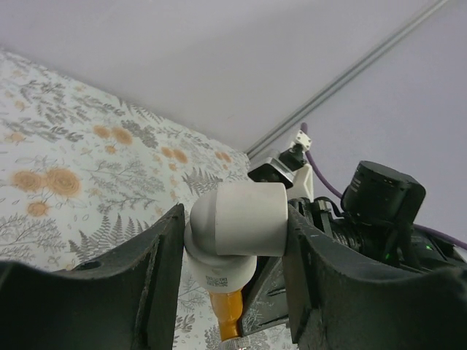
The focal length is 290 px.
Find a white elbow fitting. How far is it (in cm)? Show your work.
Location: (237, 224)
Edge pixels: (184, 237), (286, 237)
Apparent size = 286 - 184 = 102 px
Actual size: about 4.7 cm
Depth = focal length * actual size / apparent size = 290 * 4.7 / 102 = 13.4 cm
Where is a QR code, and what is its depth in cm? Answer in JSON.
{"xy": [216, 282], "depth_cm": 14.1}
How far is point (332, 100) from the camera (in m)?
0.895
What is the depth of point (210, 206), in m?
0.127
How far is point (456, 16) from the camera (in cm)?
74.7
